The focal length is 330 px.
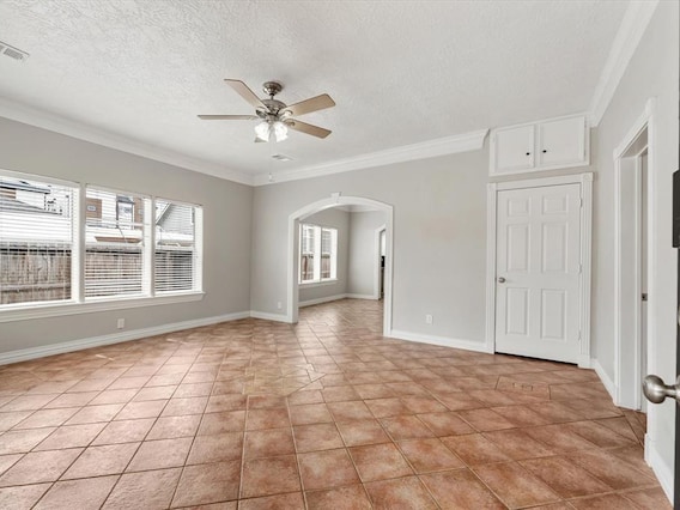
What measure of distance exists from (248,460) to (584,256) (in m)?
3.97

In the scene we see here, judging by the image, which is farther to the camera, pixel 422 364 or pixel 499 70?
pixel 422 364

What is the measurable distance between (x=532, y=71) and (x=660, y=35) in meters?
1.08

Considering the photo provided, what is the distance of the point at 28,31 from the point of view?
2425 millimetres

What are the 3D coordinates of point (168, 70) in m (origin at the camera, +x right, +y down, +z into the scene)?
(-1.53, -1.64, 2.89)

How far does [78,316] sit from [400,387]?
412cm

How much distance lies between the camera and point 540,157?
3998mm

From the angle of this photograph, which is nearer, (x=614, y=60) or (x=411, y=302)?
(x=614, y=60)

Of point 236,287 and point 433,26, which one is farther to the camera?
point 236,287

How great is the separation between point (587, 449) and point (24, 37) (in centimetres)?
498

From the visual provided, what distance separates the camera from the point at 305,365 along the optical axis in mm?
3743

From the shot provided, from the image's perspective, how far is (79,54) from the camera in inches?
105

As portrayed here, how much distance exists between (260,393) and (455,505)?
1.85 m

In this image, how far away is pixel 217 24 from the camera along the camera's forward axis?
7.69ft

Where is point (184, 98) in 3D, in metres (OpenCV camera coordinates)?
(-1.62, -1.63, 3.40)

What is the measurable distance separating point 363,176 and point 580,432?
4.18 m

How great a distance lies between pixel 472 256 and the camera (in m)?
4.44

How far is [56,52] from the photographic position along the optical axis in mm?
2650

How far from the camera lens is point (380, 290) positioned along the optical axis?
32.3 ft

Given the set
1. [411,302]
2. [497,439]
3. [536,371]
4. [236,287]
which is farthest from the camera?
[236,287]

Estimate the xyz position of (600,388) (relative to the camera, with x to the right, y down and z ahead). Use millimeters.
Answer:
(2475, 1273, 3170)

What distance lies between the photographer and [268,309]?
639cm

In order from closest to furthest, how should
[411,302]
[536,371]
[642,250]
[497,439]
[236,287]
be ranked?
[497,439]
[642,250]
[536,371]
[411,302]
[236,287]
